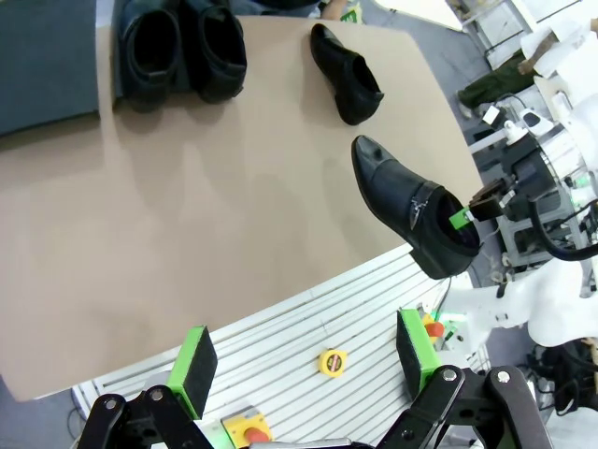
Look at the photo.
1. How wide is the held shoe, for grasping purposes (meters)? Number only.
0.098
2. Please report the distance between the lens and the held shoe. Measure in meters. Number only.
0.479
